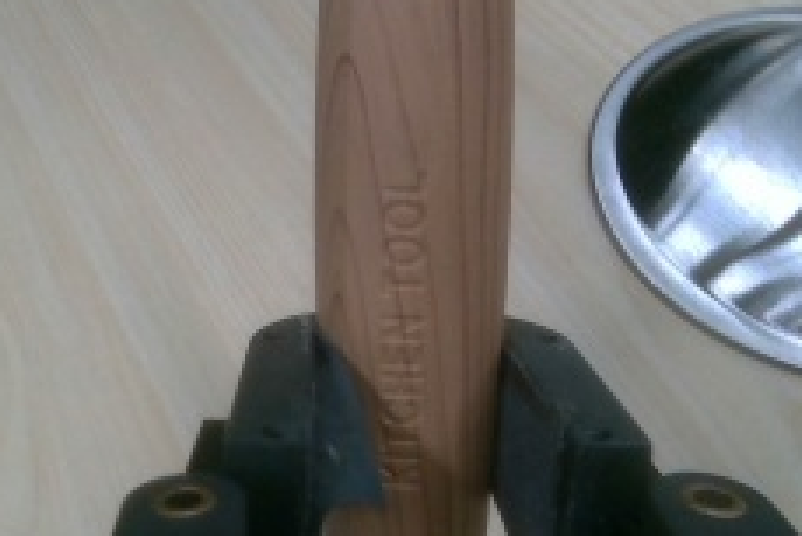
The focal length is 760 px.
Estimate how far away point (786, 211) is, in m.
0.222
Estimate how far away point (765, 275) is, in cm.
21.3
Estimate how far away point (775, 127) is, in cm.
23.5
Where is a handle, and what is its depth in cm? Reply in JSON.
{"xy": [418, 22], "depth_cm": 7.8}
